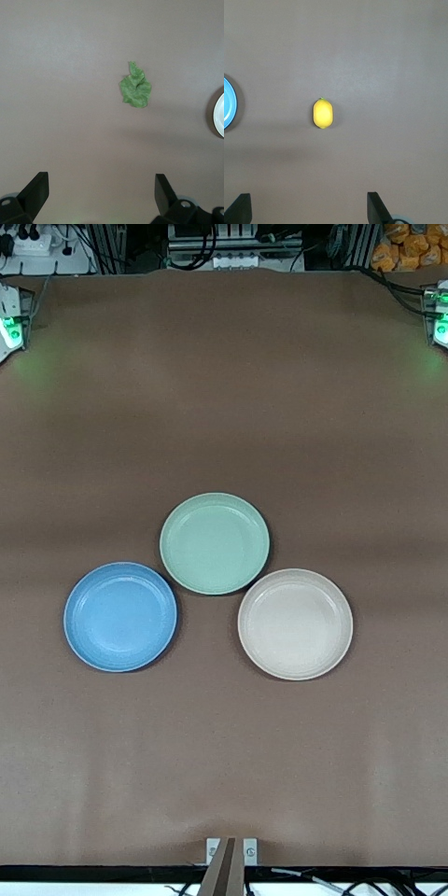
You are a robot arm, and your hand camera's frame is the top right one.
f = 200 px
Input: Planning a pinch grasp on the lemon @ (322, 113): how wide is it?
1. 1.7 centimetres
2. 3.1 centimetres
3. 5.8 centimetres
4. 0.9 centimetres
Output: 3
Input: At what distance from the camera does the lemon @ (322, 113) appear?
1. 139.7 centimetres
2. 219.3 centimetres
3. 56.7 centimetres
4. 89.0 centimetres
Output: 3
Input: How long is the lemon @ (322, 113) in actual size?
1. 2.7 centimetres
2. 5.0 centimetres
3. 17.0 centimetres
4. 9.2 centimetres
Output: 4
